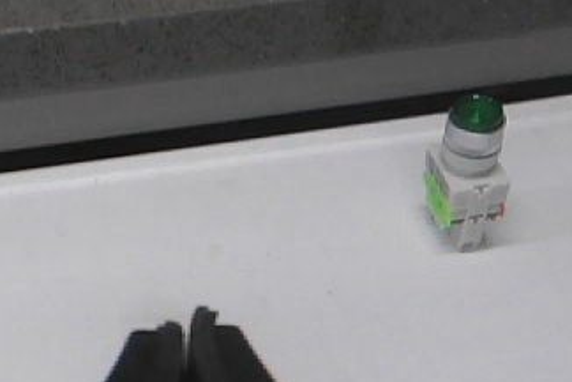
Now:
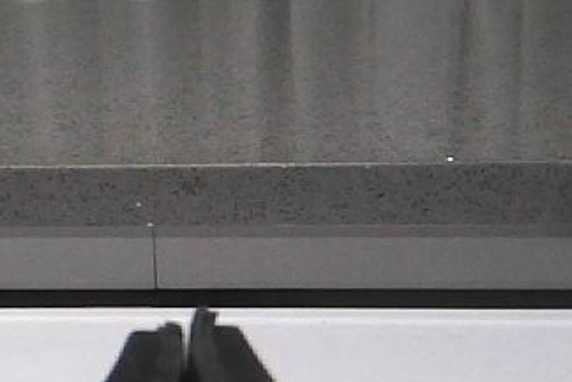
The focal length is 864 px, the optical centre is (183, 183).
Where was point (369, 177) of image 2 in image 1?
[125, 33]
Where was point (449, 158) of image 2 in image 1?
[208, 0]
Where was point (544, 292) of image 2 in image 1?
[310, 114]
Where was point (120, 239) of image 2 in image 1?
out of view
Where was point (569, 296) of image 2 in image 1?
[333, 114]
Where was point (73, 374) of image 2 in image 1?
out of view
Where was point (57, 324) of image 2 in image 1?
out of view
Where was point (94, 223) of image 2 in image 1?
out of view
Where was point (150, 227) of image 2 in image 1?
out of view
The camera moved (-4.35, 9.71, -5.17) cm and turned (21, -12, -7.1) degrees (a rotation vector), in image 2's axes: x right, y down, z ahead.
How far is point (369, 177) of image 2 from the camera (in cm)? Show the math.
Same point in image 1: (125, 33)
Lens distortion: small
Without the rotation = (125, 33) rotated by (-21, 12, 7.1) degrees = (308, 359)
Shift in y = 359 - 177 = 182 px
Pixels from centre = 359 - 183 = 176 px
Depth = (focal length * move down - pixels from centre * move ahead) / shift = (864 * 9.71 - 176 * (-5.17)) / 182 = (8389.44 - (-909.92)) / 182 = 9299.36 / 182 = 51.1 cm
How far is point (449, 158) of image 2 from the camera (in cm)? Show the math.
Same point in image 1: (208, 0)
Lens distortion: small
Without the rotation = (208, 0) rotated by (-21, 12, 7.1) degrees = (397, 336)
Shift in y = 336 - 158 = 178 px
Pixels from centre = 336 - 183 = 153 px
Depth = (focal length * move down - pixels from centre * move ahead) / shift = (864 * 9.71 - 153 * (-5.17)) / 178 = (8389.44 - (-791.01)) / 178 = 9180.45 / 178 = 51.6 cm
